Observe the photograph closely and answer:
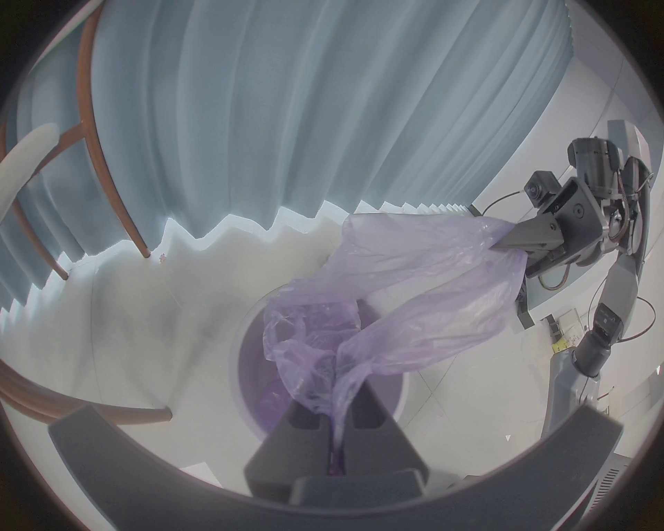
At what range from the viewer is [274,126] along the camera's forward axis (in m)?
0.318

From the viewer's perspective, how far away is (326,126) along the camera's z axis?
0.404 metres

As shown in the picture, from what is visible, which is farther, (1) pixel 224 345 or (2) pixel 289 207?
(2) pixel 289 207

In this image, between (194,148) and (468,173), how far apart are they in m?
1.617

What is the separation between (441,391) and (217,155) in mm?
942

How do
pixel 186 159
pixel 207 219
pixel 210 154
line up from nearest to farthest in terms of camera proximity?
1. pixel 186 159
2. pixel 210 154
3. pixel 207 219

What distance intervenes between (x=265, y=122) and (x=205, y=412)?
632 millimetres

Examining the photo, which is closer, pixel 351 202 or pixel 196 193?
pixel 196 193

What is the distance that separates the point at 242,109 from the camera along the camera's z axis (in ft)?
0.967

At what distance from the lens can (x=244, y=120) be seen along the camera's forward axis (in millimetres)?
315

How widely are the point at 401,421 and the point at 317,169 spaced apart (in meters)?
0.760

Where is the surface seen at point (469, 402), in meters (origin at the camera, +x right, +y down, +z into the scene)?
(0.507, 0.504, 0.451)

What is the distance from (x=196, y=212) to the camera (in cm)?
38.9

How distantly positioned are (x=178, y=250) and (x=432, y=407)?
2.944ft

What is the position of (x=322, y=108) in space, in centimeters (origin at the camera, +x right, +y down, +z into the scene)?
(-2.4, -40.7, 37.0)

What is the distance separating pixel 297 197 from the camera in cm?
59.5

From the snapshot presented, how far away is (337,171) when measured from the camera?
64.3 centimetres

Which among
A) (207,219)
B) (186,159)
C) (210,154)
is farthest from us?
(207,219)

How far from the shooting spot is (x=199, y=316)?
36.4 centimetres

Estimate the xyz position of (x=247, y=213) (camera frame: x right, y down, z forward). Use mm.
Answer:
(-267, -167, 528)

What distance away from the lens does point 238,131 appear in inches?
13.22

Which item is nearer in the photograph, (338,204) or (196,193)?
(196,193)

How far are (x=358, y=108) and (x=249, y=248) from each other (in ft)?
1.637
